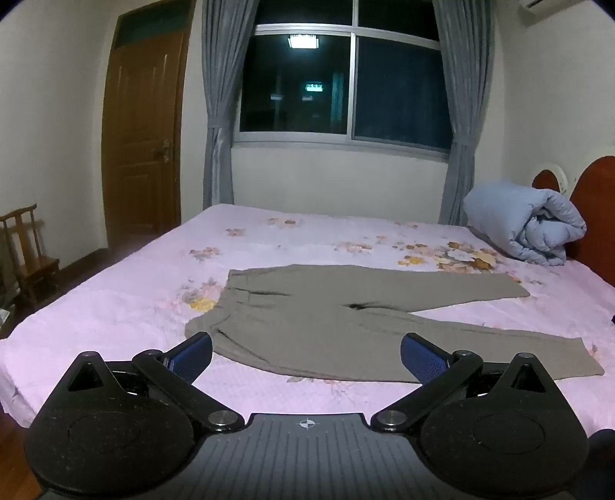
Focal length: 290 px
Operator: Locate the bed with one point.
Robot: column 115, row 300
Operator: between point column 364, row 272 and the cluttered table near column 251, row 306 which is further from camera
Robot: Not in this picture.
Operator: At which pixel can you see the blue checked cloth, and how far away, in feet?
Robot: Not in frame.
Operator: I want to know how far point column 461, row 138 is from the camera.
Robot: Approximately 5.4ft.
